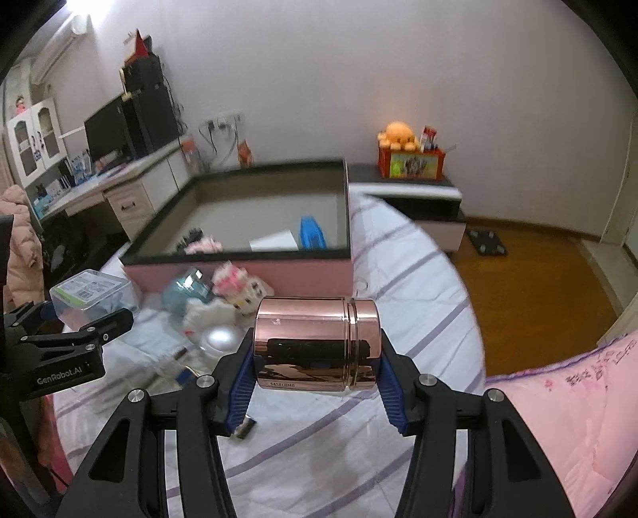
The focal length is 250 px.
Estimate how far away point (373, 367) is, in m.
0.09
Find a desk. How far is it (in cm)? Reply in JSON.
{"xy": [131, 174], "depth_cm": 82.1}
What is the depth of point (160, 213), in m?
0.31
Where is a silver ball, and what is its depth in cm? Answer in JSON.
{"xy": [221, 338], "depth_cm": 17.7}
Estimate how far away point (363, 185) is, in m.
1.08
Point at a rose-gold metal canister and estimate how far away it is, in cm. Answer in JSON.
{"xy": [317, 346], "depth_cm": 9.3}
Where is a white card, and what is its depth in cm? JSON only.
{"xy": [274, 240], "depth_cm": 27.1}
